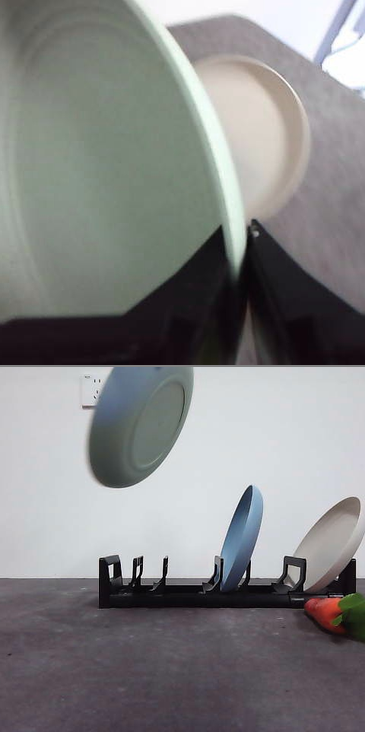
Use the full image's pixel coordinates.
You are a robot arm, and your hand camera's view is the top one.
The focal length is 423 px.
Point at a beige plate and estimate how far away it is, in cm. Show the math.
Position in the image: (257, 139)
Edges: (238, 55), (287, 200)
Size in the image = sqrt((287 - 238)^2 + (200 - 55)^2) = 153 px
True size: about 18.1 cm
Distance = focal length * true size / size in the image = 423 * 18.1 / 153 = 50.0 cm
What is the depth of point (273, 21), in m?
1.205
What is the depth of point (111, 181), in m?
0.180
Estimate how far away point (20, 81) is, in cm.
20.4
